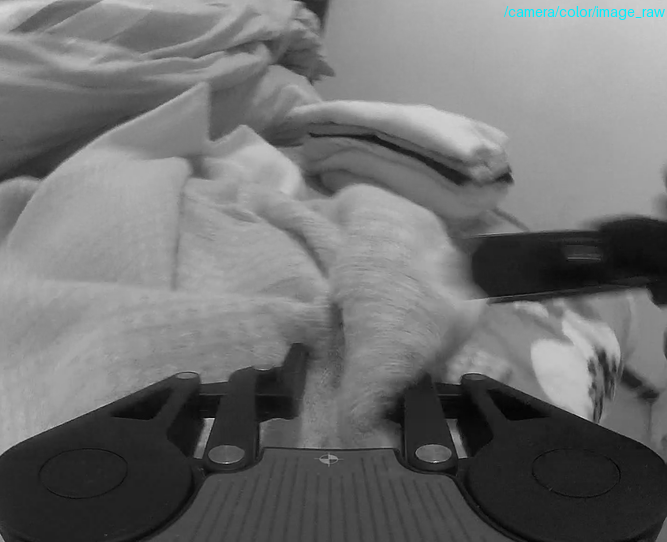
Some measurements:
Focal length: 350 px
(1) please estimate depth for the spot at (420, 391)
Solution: Estimated at 88 millimeters.
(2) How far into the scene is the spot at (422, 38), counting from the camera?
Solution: 1230 millimeters or so.
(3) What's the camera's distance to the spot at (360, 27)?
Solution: About 1439 millimeters from the camera.
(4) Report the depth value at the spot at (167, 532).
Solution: Roughly 37 millimeters.
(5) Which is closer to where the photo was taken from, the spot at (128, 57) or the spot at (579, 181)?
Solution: The spot at (128, 57), by the look of it.
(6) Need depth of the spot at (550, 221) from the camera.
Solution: The camera is 1065 millimeters from the spot at (550, 221).
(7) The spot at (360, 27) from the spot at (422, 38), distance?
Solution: The distance is about 387 millimeters.
